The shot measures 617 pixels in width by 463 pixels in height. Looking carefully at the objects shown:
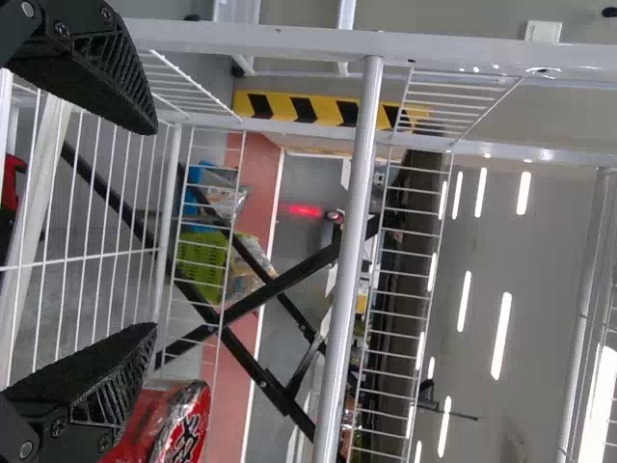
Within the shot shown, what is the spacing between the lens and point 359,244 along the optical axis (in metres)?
0.24

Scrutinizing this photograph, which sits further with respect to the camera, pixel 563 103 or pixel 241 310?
pixel 563 103

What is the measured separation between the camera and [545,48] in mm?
213

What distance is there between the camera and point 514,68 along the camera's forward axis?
220 mm

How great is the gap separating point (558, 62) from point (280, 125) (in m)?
0.34

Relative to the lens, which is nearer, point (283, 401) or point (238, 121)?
point (238, 121)

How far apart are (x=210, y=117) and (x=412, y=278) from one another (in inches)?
13.40

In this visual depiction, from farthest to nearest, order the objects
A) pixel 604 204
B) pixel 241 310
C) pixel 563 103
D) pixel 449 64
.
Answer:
pixel 563 103 → pixel 241 310 → pixel 604 204 → pixel 449 64

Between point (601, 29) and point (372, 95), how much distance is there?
5.217 ft

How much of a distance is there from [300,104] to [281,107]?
8.2 cm

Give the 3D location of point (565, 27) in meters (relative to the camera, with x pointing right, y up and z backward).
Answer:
(0.920, 0.716, -1.338)

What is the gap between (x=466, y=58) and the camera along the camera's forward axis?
220 mm

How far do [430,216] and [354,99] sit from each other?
113.2 cm

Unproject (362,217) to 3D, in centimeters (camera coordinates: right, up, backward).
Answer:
(3.4, 0.6, -23.6)

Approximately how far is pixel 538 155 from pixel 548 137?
3.621 ft

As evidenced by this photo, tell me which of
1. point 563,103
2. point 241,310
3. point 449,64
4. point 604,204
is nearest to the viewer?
point 449,64

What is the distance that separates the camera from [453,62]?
0.734 feet

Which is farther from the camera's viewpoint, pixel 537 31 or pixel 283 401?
pixel 537 31

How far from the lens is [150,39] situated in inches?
10.10

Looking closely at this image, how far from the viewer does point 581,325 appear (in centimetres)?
44.5

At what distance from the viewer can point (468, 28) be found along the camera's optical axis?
1396 mm

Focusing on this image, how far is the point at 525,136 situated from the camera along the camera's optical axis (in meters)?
1.37

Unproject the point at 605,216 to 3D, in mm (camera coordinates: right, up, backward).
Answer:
(349, 13, -438)
